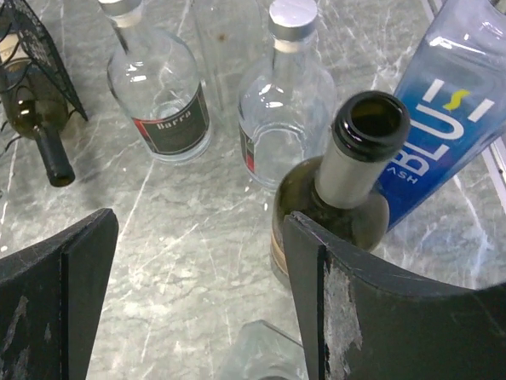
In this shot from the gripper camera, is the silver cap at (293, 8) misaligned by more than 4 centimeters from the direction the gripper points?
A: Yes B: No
A
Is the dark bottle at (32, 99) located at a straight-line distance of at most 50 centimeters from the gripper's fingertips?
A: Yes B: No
A
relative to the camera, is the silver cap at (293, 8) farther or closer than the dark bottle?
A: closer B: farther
A
